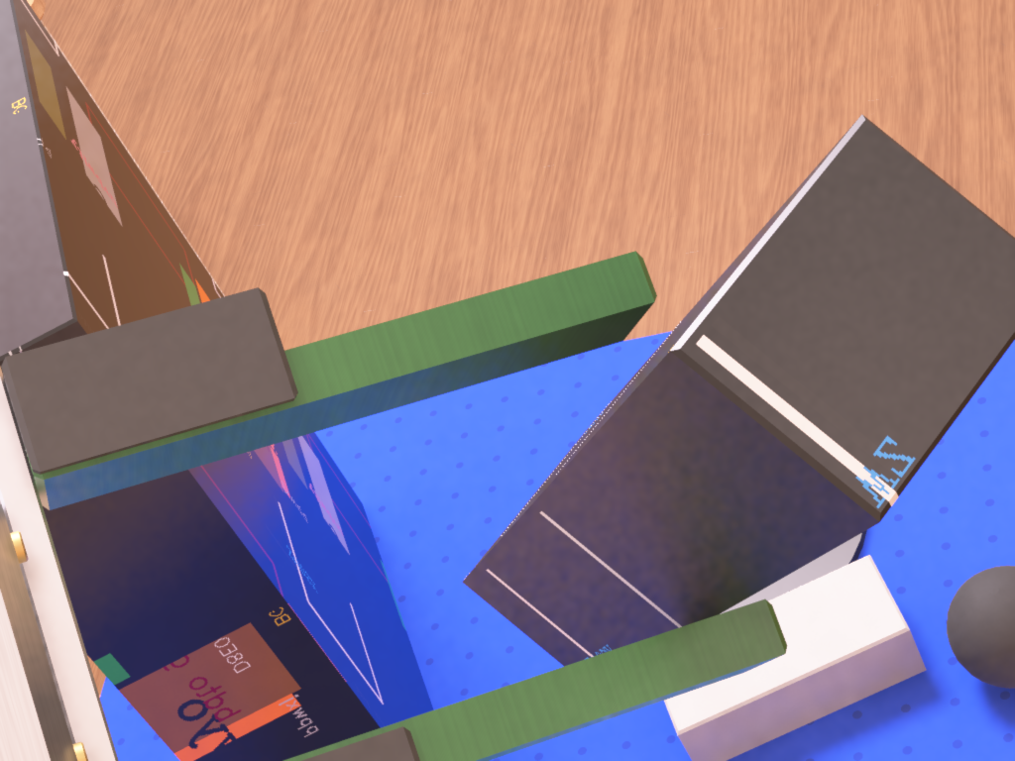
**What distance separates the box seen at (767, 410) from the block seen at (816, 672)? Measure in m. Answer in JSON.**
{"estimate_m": 0.430}

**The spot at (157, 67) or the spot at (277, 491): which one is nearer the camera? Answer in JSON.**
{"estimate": "spot at (277, 491)"}

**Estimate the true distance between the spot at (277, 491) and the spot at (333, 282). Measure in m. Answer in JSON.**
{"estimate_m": 1.714}

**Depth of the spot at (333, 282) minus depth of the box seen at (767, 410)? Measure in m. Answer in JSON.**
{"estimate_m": 2.110}

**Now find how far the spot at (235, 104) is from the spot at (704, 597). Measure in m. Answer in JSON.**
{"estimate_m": 2.454}

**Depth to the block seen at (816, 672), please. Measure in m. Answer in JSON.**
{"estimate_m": 0.677}

